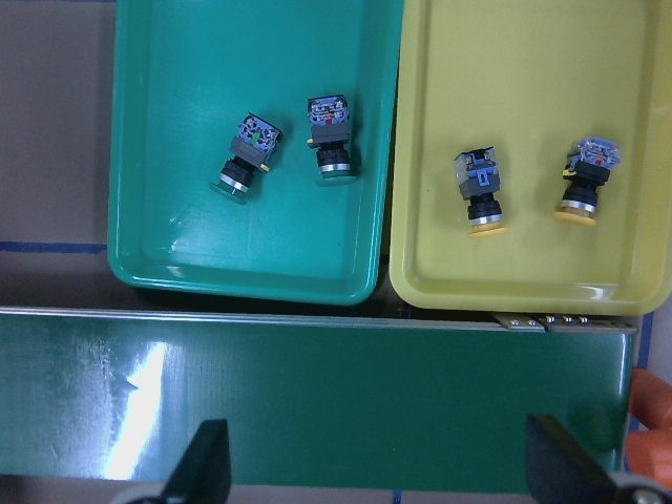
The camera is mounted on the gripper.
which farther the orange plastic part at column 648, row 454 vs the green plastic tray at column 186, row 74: The green plastic tray
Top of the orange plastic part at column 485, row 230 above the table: 2.2 cm
